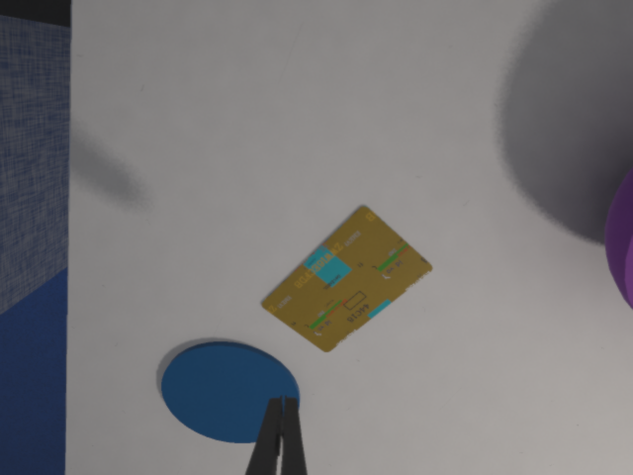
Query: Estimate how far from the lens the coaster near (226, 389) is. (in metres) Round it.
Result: approx. 0.23 metres
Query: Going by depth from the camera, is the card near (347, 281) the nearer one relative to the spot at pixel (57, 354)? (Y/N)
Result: Y
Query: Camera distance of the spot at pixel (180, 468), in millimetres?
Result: approx. 275 millimetres
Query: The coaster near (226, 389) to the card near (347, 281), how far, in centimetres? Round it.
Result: approx. 12 centimetres
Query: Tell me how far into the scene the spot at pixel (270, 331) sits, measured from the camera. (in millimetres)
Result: approx. 208 millimetres
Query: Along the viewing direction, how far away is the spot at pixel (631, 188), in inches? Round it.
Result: approx. 5 inches
